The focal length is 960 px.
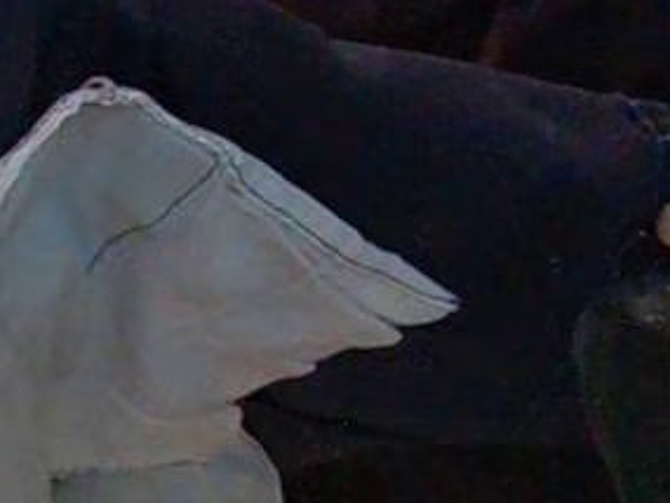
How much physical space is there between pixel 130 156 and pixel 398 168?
47mm

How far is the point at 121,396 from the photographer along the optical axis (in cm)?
13.1

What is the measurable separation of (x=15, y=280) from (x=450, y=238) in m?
0.067

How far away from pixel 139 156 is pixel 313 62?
3.9 cm

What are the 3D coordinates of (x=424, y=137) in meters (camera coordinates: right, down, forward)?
(0.013, -0.017, 0.142)

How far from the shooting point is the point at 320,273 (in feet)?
0.420

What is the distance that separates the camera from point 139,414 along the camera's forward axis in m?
0.135

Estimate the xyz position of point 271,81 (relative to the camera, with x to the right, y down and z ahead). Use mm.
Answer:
(-9, -24, 135)

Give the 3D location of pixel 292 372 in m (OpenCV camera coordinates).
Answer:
(-0.006, 0.018, 0.142)

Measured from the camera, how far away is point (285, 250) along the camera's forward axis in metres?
0.124

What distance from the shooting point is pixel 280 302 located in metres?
0.129

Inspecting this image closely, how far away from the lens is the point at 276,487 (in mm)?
154

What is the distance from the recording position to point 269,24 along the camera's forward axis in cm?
13.7

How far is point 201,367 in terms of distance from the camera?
13.5 cm

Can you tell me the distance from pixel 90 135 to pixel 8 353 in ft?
0.089

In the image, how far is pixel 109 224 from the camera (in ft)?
0.370

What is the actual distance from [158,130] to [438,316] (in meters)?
0.050

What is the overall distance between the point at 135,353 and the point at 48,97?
36mm
